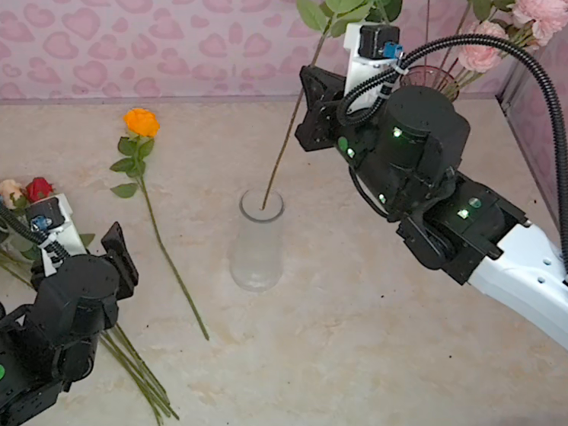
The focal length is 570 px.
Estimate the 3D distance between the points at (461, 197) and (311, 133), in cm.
15.8
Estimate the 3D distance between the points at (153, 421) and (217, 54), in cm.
69.8
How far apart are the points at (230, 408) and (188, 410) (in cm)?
6.1
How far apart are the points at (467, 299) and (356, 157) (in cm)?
52.1
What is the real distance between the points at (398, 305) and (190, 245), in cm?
36.1
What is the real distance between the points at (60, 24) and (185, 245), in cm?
49.9
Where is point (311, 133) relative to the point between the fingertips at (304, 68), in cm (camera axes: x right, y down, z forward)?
-0.6, 7.9, -7.7
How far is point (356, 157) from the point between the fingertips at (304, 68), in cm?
15.0
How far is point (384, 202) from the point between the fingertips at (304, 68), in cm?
20.3
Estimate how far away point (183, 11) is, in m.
1.107
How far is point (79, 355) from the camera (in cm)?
53.5
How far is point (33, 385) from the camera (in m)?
0.500
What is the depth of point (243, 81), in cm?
124.0
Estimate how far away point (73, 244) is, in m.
0.621
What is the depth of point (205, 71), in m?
1.216
